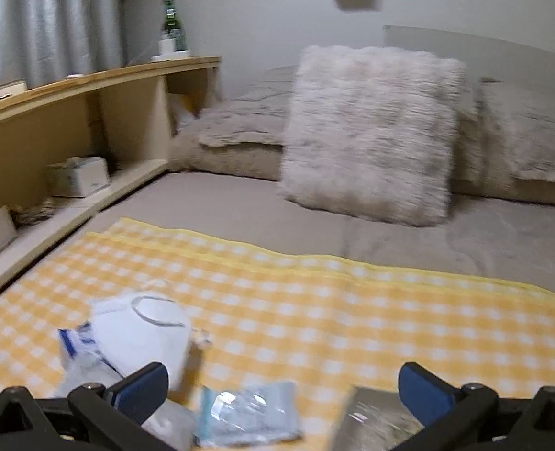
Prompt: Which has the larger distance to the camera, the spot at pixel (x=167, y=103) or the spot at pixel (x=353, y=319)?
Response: spot at pixel (x=167, y=103)

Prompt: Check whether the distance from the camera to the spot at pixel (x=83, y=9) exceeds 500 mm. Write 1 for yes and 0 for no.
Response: 1

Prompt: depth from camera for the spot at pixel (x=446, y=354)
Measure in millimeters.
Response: 344

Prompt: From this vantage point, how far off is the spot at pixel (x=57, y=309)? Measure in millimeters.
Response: 437

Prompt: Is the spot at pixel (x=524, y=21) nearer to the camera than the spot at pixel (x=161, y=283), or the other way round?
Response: spot at pixel (x=161, y=283)

